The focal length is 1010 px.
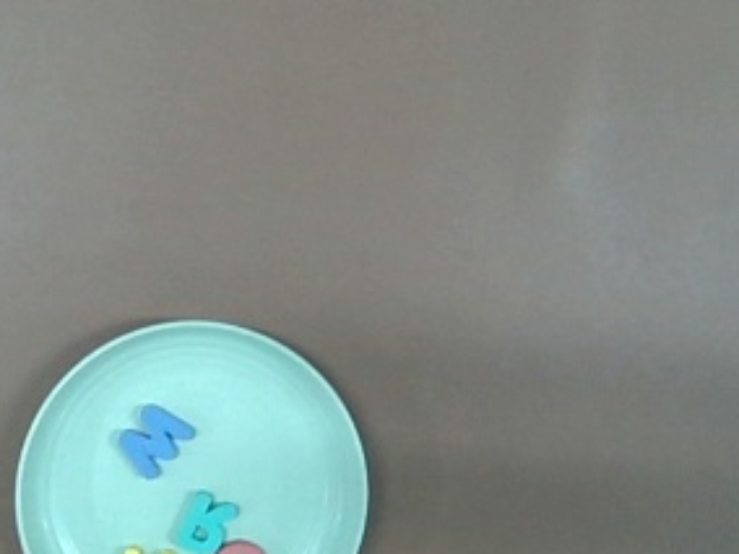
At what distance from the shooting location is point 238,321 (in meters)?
0.592

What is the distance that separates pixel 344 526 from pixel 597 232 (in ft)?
0.771

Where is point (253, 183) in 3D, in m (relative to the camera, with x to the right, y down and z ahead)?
(-0.069, -0.055, 0.592)

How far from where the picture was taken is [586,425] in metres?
0.639

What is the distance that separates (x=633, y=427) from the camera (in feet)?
2.117

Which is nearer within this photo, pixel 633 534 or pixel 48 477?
pixel 48 477

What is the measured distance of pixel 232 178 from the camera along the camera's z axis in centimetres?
58.9

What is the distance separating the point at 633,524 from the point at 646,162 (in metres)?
0.223

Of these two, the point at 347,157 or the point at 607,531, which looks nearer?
the point at 347,157

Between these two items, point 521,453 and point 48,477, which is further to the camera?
point 521,453

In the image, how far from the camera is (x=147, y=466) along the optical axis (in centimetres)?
57.4

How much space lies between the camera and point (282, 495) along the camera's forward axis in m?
0.596

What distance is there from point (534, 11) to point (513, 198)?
0.376ft

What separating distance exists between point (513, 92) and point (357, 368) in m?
0.192

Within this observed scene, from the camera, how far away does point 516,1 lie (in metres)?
0.623

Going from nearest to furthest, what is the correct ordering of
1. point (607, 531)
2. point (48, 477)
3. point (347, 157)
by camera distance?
point (48, 477), point (347, 157), point (607, 531)

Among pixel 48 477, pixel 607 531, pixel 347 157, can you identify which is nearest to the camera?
pixel 48 477

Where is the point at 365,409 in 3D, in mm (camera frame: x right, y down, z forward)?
(-4, 79, 610)

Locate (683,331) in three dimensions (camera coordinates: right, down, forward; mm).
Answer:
(191, 34, 651)

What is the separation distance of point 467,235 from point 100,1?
25.8 cm

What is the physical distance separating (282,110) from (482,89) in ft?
0.402

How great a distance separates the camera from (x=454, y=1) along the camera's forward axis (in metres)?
0.615

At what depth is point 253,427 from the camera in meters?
0.592
